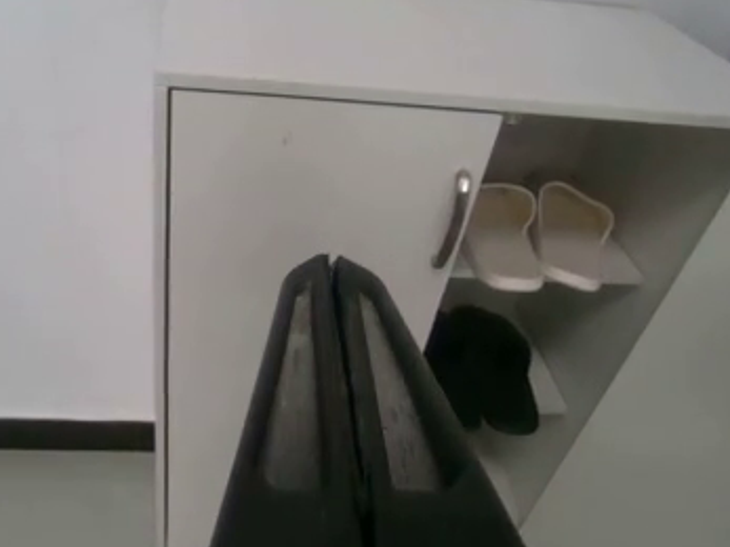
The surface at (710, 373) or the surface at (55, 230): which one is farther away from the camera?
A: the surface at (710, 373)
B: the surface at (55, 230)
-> B
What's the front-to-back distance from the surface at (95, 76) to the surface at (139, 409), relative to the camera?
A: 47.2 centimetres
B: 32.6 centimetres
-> B
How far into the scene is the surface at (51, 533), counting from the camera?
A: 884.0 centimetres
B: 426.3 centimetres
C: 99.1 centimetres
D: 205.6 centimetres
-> C
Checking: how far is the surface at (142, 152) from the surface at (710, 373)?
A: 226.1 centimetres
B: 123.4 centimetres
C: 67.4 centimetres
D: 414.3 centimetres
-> C
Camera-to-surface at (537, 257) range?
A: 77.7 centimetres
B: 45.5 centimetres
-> A
